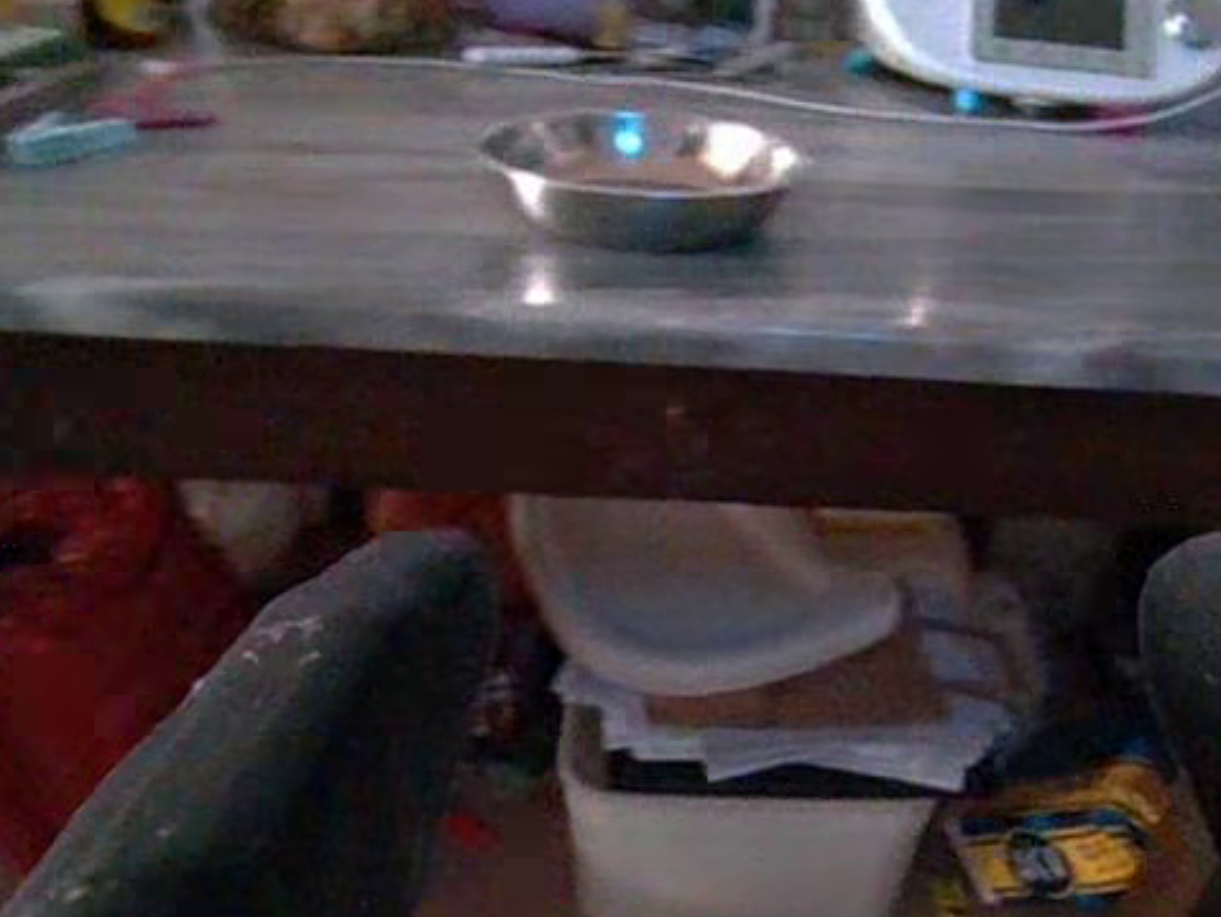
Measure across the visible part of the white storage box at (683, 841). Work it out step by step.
Real size ≈ 29.5 cm
Opposite edges: (565, 810), (898, 898)
Size in the image = √((898 − 565)² + (898 − 810)²) = 344 px
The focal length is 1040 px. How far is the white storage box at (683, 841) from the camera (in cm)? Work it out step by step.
Distance = focal length × real size / size in the image = 1040 × 29.5 / 344 = 89.2 cm
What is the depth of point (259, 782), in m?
0.061
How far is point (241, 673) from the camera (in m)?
0.068
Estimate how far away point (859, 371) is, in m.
0.358
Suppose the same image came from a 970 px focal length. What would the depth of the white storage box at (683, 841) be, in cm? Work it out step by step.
Distance = focal length × real size / size in the image = 970 × 29.5 / 344 = 83.2 cm
